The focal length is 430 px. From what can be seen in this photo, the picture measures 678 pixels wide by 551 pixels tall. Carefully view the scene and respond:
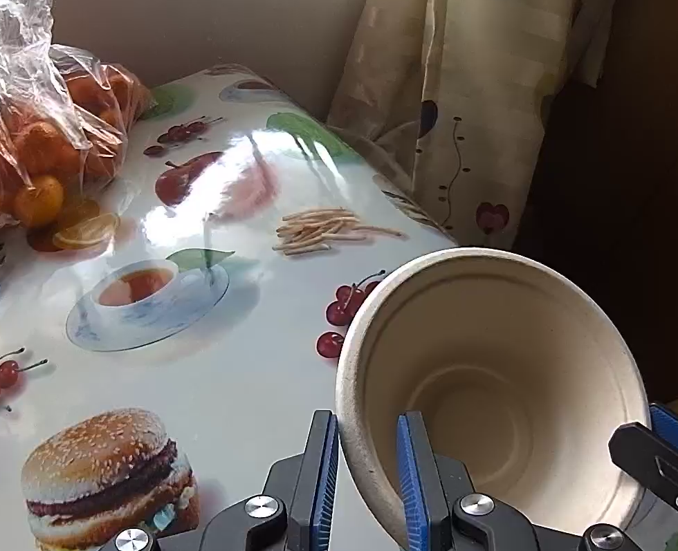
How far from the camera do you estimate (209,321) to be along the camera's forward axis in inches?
9.77

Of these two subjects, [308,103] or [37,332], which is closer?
[37,332]

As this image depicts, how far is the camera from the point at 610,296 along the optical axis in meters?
0.808

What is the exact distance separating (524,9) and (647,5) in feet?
1.689

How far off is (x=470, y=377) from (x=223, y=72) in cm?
46.1

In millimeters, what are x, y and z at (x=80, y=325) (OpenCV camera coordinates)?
(-159, 27, 226)

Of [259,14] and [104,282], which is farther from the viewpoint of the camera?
[259,14]

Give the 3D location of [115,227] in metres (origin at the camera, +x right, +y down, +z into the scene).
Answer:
(-0.168, -0.039, 0.287)

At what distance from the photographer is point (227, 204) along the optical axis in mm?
322

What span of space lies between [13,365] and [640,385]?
0.328 metres

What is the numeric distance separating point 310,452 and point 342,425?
0.087 feet

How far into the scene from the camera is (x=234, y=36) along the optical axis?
19.96 inches

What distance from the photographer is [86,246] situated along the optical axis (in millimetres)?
269

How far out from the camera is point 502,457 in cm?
16.8

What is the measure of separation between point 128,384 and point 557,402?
0.221 m

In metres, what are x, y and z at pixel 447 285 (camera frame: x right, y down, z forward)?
(0.044, 0.004, 0.170)

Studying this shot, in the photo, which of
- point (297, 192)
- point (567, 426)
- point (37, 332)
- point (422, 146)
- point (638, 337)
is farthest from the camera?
point (638, 337)

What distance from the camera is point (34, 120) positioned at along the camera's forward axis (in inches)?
9.66

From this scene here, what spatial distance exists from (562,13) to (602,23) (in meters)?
0.446

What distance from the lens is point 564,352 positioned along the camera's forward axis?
0.169 meters

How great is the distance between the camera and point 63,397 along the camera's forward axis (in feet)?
0.635

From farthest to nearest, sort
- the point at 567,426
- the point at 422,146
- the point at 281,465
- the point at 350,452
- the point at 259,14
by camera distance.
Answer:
the point at 259,14
the point at 422,146
the point at 567,426
the point at 350,452
the point at 281,465

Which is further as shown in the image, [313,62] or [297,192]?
[313,62]
